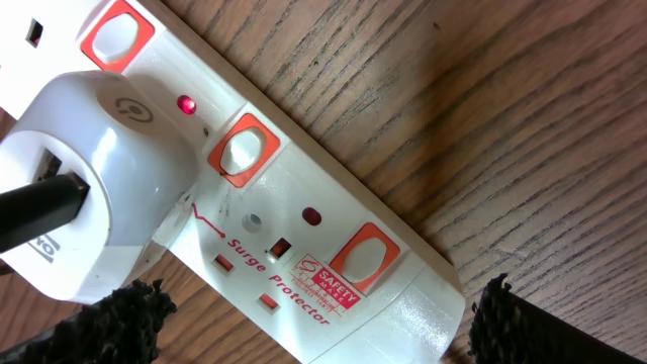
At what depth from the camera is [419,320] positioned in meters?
0.11

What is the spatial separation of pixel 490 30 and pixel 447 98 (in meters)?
0.02

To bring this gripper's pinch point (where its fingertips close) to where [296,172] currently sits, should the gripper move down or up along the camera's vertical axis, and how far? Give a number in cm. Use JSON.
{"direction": "up", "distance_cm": 3.8}

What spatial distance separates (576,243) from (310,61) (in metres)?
0.12

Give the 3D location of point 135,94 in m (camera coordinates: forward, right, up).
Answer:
(0.091, -0.052, 0.024)

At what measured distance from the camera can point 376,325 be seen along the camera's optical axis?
117mm

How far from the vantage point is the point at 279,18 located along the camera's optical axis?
115 millimetres

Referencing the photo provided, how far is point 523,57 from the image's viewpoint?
0.340 ft

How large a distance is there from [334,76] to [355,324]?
0.09m

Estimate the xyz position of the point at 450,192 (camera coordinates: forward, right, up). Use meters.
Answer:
(0.122, 0.048, -0.005)

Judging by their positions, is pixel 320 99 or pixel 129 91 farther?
pixel 320 99

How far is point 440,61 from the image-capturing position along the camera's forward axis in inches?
4.28

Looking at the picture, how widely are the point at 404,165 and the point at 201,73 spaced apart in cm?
7.8

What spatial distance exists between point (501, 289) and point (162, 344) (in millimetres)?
180

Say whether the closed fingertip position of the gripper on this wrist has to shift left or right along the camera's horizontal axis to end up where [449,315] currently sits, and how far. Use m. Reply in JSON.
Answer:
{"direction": "right", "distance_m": 0.045}

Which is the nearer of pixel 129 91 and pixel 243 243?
pixel 129 91

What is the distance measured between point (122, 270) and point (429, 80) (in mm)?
114

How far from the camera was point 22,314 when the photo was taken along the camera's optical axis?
20.1 cm

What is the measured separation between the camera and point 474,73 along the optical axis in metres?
0.11

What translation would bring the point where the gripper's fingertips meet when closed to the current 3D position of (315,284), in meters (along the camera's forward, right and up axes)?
(0.022, -0.002, -0.002)

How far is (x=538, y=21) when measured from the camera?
100 mm

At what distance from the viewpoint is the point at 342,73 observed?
11.6cm

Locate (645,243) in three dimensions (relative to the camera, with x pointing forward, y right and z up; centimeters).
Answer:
(11.4, 11.4, -2.2)

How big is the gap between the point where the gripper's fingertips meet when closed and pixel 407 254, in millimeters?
36

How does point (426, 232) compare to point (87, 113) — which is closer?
point (87, 113)
